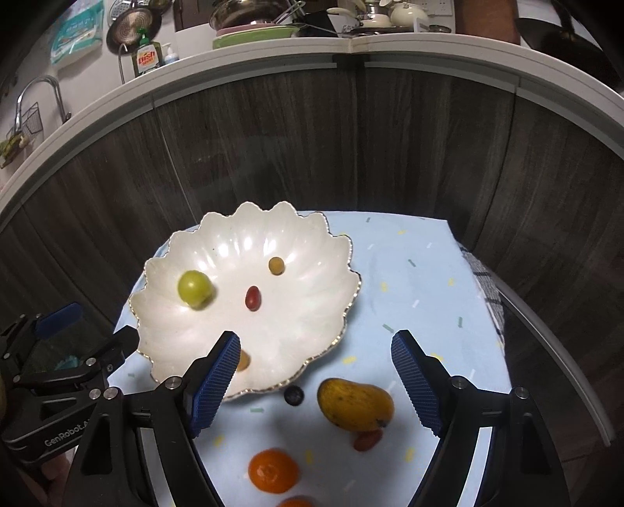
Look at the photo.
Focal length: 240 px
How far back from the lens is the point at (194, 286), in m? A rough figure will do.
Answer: about 0.27 m
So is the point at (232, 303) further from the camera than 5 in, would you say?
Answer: yes
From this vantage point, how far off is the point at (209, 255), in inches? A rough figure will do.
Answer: about 13 in
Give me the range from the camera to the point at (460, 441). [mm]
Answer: about 45 mm
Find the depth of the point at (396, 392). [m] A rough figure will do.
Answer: about 0.21 m
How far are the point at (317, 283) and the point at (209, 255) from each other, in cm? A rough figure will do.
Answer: about 17 cm
